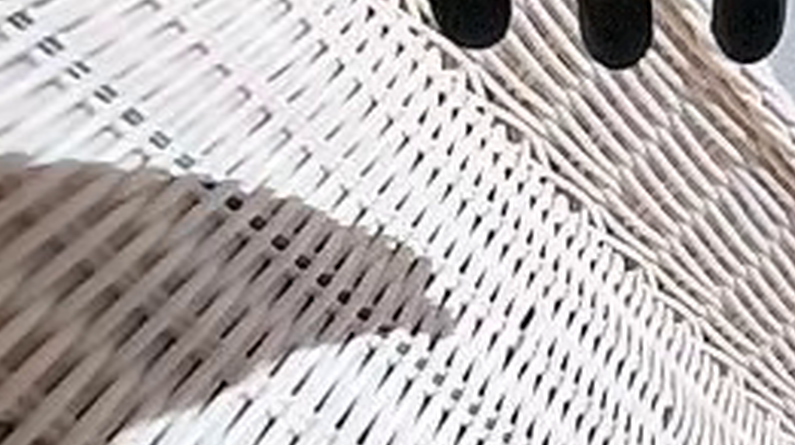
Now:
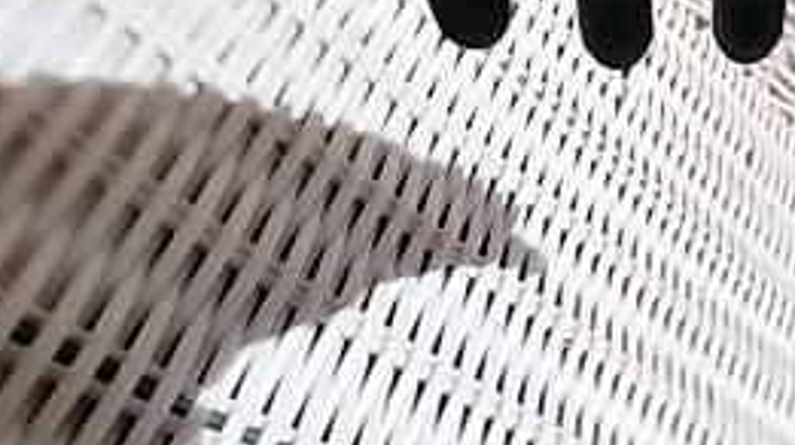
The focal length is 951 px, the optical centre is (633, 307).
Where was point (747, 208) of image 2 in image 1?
out of view
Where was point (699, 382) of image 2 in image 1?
out of view
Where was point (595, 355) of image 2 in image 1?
out of view
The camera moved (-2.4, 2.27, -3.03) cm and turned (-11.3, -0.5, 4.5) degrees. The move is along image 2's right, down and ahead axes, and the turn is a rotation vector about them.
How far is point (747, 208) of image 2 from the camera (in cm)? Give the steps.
In image 1: out of view, so can't triangulate
Estimated depth ≈ 28.6 cm
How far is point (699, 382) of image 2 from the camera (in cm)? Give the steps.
In image 1: out of view, so can't triangulate
Estimated depth ≈ 24.0 cm
